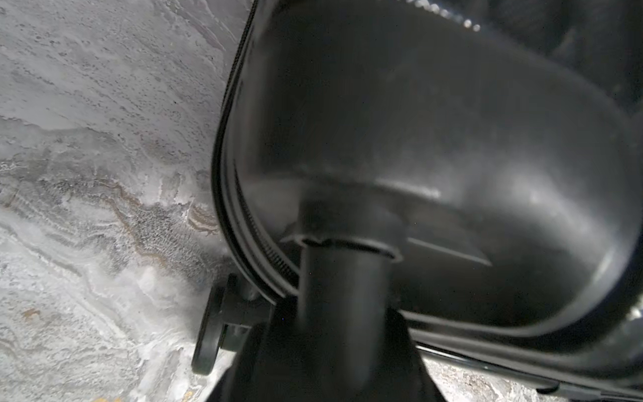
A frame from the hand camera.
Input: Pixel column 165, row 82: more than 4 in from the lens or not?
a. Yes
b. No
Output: a. Yes
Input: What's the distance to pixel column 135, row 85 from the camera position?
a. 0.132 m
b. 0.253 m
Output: b. 0.253 m
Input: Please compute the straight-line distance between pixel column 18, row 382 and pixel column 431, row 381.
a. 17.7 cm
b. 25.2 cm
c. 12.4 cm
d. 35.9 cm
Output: b. 25.2 cm
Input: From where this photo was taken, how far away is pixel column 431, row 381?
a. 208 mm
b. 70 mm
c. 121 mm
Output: b. 70 mm
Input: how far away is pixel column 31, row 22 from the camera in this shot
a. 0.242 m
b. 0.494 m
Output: a. 0.242 m
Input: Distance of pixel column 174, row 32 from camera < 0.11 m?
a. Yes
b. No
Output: b. No
